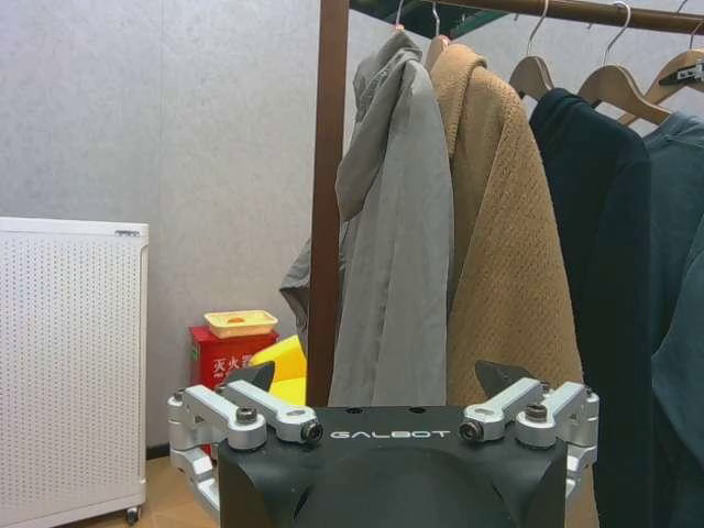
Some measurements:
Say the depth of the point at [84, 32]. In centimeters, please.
Around 121.0 cm.

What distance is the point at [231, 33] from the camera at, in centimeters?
Around 138.9 cm.

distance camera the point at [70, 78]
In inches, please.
Around 47.5 in.

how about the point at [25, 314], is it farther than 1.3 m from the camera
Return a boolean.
False

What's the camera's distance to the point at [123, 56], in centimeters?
Around 125.7 cm.

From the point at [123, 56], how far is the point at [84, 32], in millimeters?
Around 108 mm.

